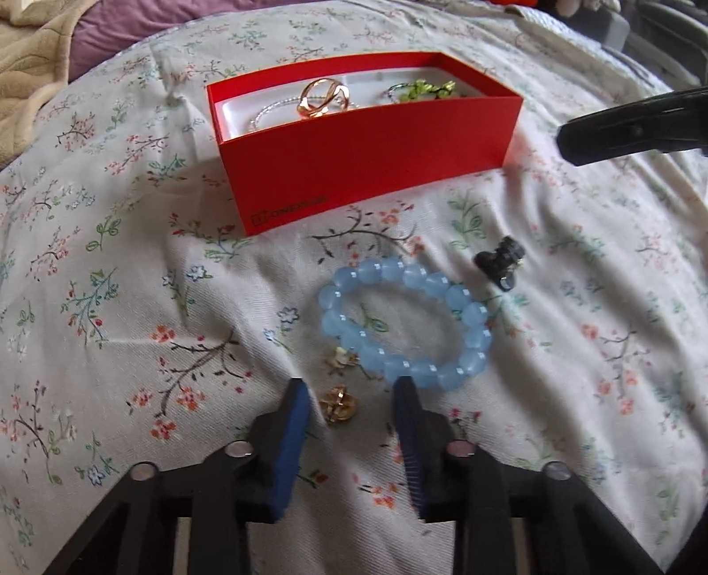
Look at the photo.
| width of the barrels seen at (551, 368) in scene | Not in frame. |
